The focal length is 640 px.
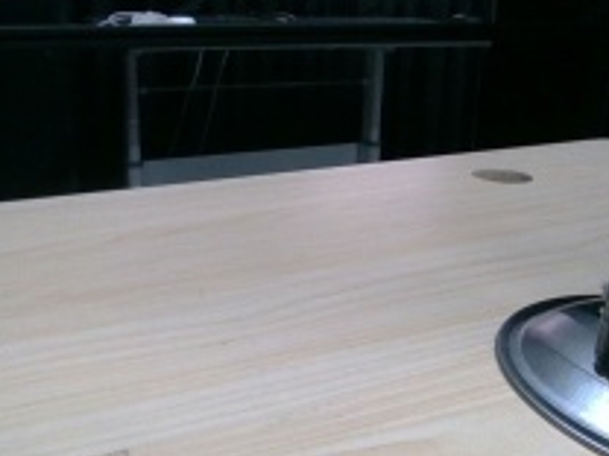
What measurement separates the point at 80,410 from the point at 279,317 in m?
0.106

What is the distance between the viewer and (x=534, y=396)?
0.813 ft

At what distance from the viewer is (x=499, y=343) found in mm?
283

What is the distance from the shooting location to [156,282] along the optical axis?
334 mm

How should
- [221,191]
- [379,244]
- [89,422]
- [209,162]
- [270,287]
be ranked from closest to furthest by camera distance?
[89,422]
[270,287]
[379,244]
[221,191]
[209,162]

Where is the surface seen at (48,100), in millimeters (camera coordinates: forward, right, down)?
(1338, -564, -281)

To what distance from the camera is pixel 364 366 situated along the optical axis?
26.5cm

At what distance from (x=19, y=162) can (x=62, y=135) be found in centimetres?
11.4

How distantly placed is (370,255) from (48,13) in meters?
1.041

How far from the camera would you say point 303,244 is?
0.395 m

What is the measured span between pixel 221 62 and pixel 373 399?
4.011ft

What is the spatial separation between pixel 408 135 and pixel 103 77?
76.0cm

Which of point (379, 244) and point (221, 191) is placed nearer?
point (379, 244)

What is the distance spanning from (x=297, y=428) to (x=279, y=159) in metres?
1.165

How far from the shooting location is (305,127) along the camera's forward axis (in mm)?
1507

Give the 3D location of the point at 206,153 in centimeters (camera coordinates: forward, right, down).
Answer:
(141.3, -22.3, -16.9)

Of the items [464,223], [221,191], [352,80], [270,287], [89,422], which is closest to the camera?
[89,422]

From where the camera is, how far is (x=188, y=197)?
479 mm

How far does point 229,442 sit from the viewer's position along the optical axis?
0.710 feet

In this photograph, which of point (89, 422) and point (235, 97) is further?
point (235, 97)

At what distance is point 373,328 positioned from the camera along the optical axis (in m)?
0.297

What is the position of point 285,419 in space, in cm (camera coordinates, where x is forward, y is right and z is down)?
(23.1, -0.7, 6.9)

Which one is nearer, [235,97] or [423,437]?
[423,437]
